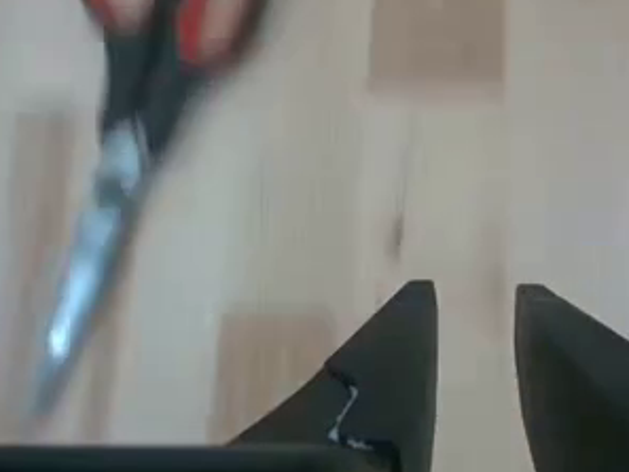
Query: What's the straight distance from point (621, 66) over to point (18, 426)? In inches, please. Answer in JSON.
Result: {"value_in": 8.9}
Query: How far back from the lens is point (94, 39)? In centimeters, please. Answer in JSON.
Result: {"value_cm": 26.2}
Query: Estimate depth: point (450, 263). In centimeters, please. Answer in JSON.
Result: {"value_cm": 21.0}
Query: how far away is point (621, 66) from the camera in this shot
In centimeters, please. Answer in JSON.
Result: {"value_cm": 20.6}
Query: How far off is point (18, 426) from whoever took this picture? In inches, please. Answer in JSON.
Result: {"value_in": 9.4}
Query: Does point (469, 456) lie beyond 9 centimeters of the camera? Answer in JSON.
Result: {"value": true}
